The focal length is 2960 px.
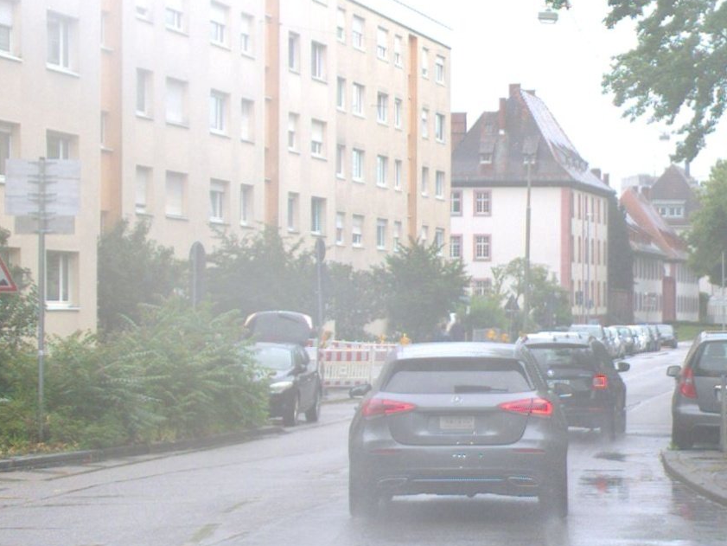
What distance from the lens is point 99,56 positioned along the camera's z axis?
7138 cm

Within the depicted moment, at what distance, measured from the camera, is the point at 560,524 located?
22.9 m

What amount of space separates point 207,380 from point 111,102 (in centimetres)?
2761

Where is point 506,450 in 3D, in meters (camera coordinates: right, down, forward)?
(1.10, 1.36, 22.80)

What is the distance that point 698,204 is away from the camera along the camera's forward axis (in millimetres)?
22969

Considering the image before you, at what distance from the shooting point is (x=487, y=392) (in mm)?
22997

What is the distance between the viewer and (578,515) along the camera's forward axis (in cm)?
2296

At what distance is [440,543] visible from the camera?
22928 mm

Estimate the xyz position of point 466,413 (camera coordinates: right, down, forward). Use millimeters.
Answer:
(801, 1085, 23112)

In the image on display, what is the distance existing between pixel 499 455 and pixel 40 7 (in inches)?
1798

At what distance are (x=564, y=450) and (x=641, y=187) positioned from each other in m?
2.12

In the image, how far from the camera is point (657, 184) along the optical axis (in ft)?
75.3

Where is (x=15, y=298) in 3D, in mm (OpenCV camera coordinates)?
(-6864, 492, 58788)

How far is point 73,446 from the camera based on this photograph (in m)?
38.2

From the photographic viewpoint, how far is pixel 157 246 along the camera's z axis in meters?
76.6
